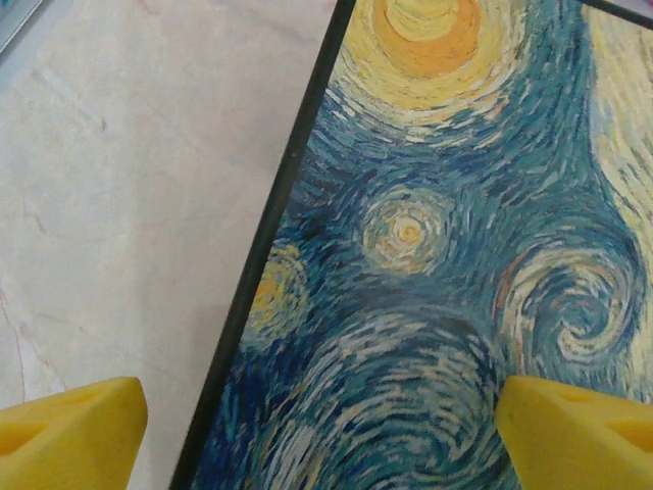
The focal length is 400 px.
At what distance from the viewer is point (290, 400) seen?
9.8 cm

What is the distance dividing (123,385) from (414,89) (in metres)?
0.098

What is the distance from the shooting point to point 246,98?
0.177 metres

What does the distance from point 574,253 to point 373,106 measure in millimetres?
62

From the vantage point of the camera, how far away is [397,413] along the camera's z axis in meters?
0.098

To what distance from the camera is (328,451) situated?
0.097 m

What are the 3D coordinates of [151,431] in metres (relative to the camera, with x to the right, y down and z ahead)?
(-0.071, 0.078, 0.167)

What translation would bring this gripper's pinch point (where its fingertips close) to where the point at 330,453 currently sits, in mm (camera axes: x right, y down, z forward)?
(1, 15, 4)

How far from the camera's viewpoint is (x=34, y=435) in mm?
68

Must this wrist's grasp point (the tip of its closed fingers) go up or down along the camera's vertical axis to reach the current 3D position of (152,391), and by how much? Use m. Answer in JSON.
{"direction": "down", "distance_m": 0.026}

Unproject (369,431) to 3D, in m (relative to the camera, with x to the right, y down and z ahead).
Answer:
(0.012, 0.045, 0.098)

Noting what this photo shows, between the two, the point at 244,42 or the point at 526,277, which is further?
the point at 244,42

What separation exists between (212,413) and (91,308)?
0.100m

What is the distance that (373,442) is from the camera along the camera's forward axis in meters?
0.098

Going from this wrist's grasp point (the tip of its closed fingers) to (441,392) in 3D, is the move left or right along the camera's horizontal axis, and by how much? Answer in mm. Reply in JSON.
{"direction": "right", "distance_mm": 29}

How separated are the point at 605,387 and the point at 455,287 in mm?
43

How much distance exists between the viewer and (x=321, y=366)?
0.098 m

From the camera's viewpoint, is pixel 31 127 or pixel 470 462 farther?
pixel 31 127

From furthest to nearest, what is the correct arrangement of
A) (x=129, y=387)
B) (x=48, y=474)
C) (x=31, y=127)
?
(x=31, y=127), (x=129, y=387), (x=48, y=474)

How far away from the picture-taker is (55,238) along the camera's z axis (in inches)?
6.60

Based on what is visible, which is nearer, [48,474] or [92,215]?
[48,474]

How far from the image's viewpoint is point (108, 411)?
78mm

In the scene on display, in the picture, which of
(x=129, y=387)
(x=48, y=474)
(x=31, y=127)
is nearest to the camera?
(x=48, y=474)

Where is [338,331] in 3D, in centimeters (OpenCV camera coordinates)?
(0.4, 2.1, 9.9)

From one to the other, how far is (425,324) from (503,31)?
0.256 feet

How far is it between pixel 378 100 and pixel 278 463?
0.094 m

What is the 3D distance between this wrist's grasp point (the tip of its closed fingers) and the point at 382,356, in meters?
0.017
